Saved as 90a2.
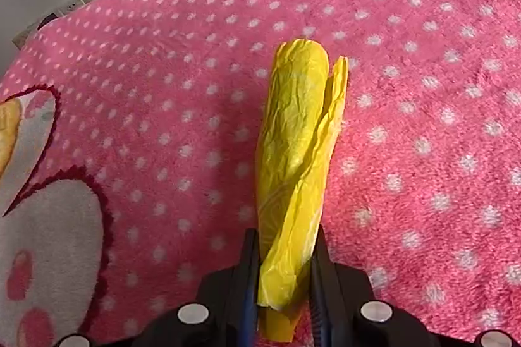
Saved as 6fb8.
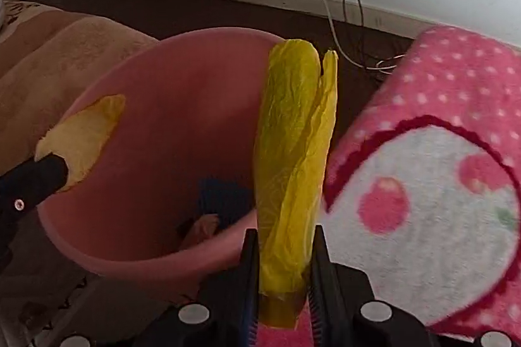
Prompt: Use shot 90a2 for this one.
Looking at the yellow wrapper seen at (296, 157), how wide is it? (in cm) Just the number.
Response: 2.2

